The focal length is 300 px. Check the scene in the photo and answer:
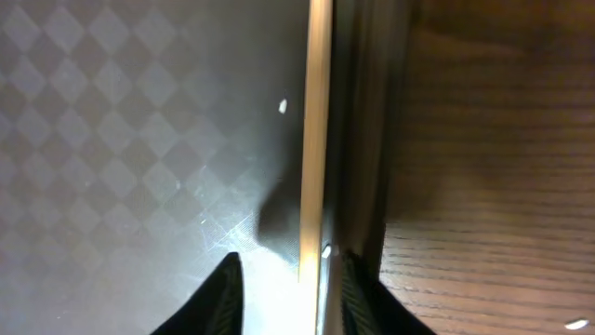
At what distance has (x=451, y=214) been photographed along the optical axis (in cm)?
10.4

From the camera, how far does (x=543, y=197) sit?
0.324 feet

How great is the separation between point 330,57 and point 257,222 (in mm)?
63

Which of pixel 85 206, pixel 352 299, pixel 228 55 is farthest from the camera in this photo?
pixel 85 206

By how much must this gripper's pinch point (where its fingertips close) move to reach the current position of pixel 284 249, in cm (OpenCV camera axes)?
(-0.3, -0.4, 1.7)

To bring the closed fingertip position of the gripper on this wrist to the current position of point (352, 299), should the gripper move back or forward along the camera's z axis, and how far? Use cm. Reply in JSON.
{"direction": "back", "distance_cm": 1.8}

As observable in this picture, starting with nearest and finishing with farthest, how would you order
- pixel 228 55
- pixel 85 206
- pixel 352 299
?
pixel 352 299 → pixel 228 55 → pixel 85 206

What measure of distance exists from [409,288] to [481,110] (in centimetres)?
6.7

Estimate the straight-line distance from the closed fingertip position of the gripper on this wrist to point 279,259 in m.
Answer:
0.019

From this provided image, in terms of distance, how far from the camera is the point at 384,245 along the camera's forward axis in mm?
109

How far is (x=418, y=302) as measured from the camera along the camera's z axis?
11.3 centimetres

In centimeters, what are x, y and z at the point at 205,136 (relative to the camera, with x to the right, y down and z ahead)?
(-3.2, -1.1, 10.8)

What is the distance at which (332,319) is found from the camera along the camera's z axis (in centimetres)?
11.3

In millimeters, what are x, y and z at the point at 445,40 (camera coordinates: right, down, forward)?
(47, -39, 94)

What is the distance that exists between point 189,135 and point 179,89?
1.6 cm

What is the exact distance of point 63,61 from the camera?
0.364 feet

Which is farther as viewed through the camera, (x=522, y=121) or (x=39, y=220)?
(x=39, y=220)

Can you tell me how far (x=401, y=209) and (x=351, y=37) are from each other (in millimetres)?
60

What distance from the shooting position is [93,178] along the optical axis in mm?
119

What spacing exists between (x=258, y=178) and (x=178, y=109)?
3.8cm

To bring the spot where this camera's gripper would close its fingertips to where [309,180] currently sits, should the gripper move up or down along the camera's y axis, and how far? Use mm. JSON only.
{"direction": "up", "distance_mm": 30}

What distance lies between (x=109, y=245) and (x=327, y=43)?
116mm

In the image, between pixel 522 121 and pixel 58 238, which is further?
pixel 58 238

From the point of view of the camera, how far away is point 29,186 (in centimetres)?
12.4

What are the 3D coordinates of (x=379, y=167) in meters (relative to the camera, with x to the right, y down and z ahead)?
(0.029, 0.001, 0.102)

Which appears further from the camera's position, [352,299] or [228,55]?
[228,55]

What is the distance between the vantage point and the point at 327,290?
11.3 centimetres
